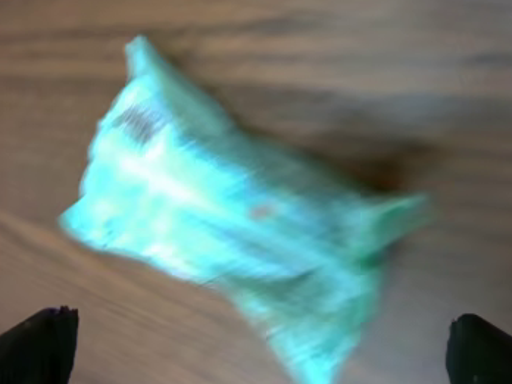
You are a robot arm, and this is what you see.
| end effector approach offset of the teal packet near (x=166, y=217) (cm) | 9 |
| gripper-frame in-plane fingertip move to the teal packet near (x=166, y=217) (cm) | 4 to the left, 3 down |
